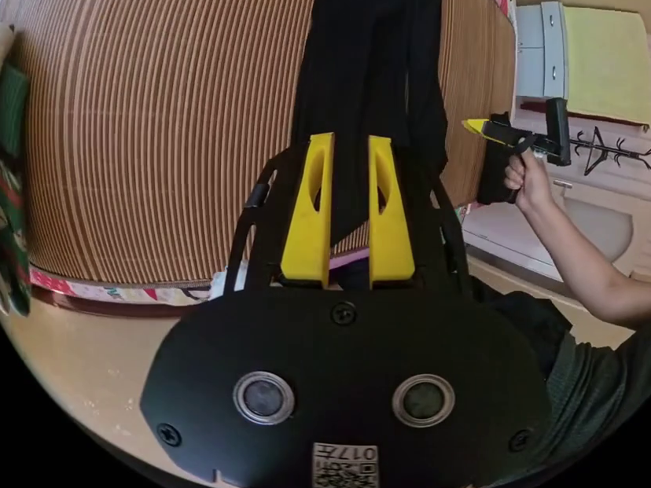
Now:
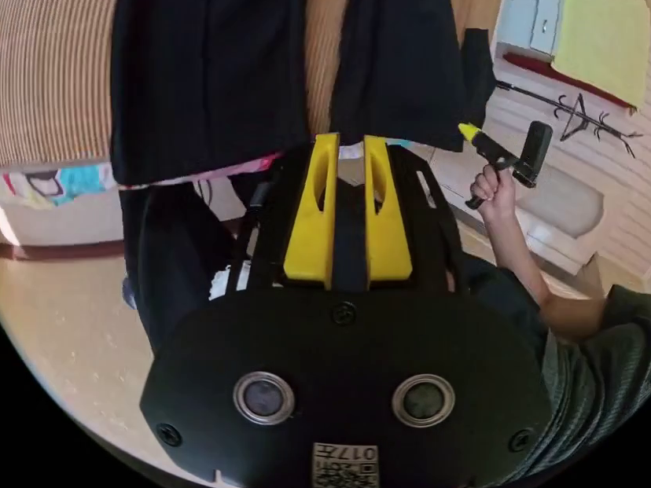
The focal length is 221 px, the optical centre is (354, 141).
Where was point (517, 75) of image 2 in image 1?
[536, 121]
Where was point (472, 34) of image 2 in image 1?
[496, 122]
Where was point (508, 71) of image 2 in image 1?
[527, 118]
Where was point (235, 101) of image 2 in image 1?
[363, 224]
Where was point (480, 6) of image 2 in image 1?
[499, 94]
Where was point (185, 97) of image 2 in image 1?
[336, 227]
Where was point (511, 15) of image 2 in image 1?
[523, 68]
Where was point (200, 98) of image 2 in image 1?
[345, 227]
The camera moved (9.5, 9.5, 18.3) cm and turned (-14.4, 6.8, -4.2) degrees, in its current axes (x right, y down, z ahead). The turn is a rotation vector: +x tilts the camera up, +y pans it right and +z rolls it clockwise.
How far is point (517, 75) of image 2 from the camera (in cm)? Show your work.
Same point in image 1: (536, 121)
Lens distortion: too large to triangulate
Estimated depth ≈ 174.0 cm
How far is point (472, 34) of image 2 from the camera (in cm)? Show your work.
Same point in image 1: (496, 122)
Lens distortion: too large to triangulate
Estimated depth ≈ 54.4 cm
